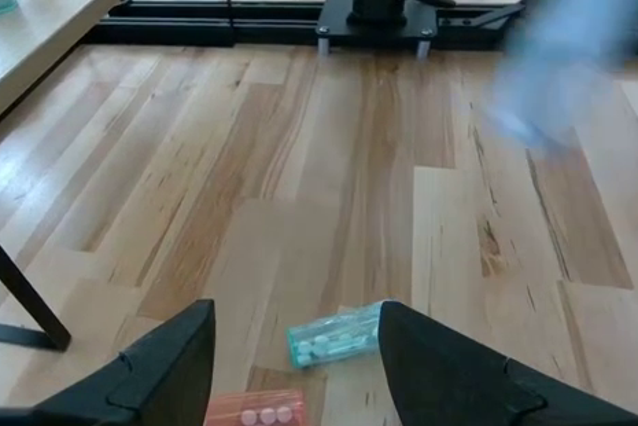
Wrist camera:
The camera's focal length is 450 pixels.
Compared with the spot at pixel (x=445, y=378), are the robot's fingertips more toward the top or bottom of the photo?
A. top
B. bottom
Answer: A. top
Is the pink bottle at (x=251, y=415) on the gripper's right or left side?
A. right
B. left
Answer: B. left
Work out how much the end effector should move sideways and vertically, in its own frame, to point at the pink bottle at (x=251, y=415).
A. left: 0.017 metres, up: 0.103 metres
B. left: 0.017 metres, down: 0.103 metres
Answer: B. left: 0.017 metres, down: 0.103 metres
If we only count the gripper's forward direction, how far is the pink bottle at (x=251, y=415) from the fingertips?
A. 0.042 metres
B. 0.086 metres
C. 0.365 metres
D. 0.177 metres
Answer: B. 0.086 metres
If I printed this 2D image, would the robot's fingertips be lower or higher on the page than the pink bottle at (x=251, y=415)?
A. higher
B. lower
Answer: A. higher
